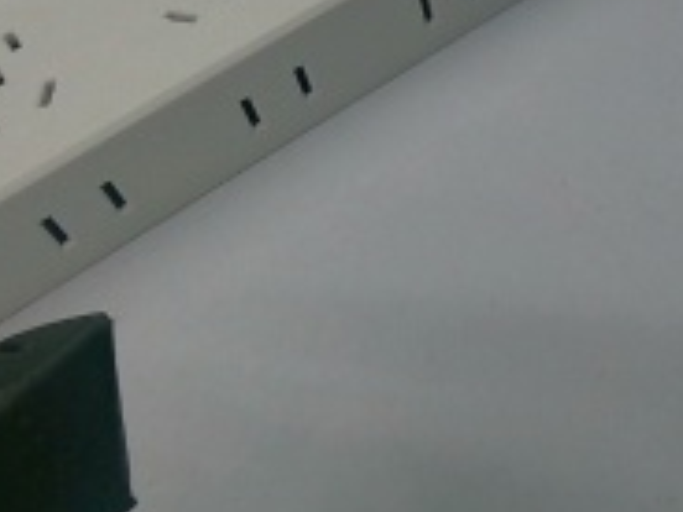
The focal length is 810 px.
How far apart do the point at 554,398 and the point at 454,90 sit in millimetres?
76

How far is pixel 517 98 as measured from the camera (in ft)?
0.54

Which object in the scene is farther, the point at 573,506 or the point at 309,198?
the point at 309,198

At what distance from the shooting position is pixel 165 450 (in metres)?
0.14

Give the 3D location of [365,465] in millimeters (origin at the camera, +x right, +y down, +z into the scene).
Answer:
(4, 33, 126)

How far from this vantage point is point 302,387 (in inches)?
5.43

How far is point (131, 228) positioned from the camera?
0.551ft

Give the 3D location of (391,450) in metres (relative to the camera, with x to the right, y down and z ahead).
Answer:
(0.008, 0.031, 0.126)

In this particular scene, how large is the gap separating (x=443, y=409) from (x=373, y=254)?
36 mm

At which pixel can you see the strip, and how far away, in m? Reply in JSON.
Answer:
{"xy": [135, 50], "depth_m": 0.167}

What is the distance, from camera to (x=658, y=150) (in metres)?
0.15

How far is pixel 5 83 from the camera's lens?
0.17 meters

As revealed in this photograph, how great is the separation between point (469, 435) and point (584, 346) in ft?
0.08

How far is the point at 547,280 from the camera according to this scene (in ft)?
0.45

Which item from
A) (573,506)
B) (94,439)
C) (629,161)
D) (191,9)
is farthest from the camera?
(191,9)

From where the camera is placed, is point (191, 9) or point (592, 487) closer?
point (592, 487)

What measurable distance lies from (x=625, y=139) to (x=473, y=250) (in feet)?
0.12

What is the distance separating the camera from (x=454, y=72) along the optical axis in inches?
6.90
